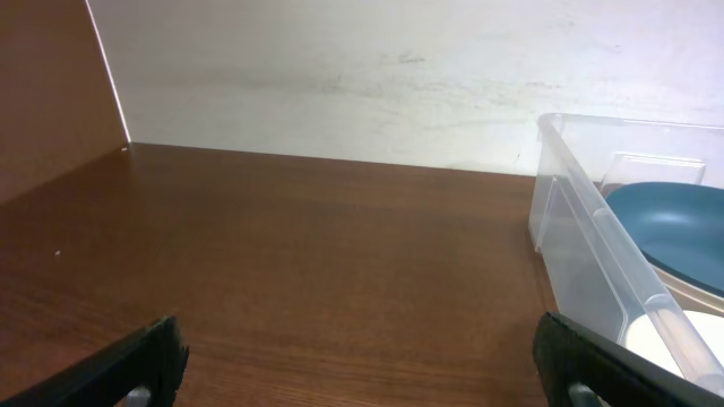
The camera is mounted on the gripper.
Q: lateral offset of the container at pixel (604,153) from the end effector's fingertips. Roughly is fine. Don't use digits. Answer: right twenty-eight centimetres
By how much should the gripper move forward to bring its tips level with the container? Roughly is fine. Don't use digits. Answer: thirty-four centimetres
